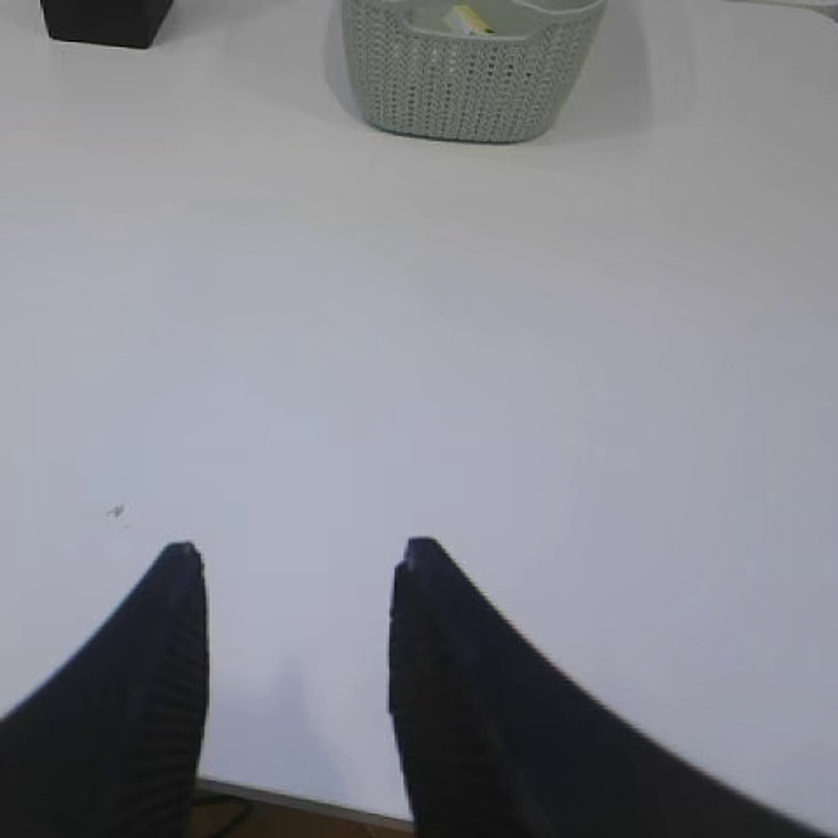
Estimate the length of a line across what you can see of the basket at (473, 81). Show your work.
Real span ~ 13.4 cm
Edges: (348, 72), (580, 72)
Span in pixels = 580 - 348 = 232 px
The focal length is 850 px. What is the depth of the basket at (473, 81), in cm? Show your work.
Depth = focal length * real span / span in pixels = 850 * 13.4 / 232 = 49.1 cm
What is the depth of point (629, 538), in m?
0.362
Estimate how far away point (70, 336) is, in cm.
43.4
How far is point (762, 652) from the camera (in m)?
0.332
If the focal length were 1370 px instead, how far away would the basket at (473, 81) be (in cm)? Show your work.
Depth = focal length * real span / span in pixels = 1370 * 13.4 / 232 = 79.1 cm
